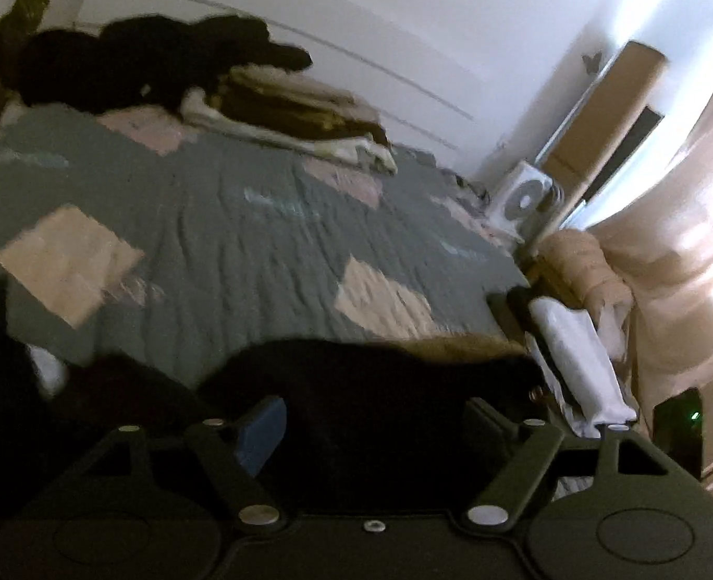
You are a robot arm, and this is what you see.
nearest to cam (the point at column 445, row 311|the point at column 647, row 338): The point at column 445, row 311.
proximity winner the point at column 349, row 212 vs the point at column 643, row 30: The point at column 349, row 212.
nearest to cam (the point at column 683, row 282|the point at column 145, row 99): The point at column 145, row 99.
distance camera to the point at column 341, row 157: 111.7 centimetres.
straight-line distance the point at column 349, row 212 to the point at column 683, row 282: 137.0 centimetres.
